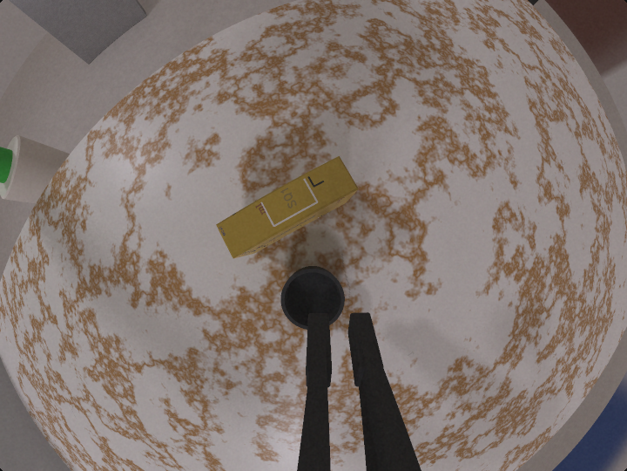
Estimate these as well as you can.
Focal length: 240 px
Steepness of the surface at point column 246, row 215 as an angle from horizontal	0°
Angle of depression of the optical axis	89°
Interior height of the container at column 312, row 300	0.015 metres
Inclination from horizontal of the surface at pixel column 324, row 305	0°
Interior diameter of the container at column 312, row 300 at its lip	0.030 metres
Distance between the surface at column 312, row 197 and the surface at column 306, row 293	0.063 metres
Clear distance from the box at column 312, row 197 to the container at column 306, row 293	0.020 metres
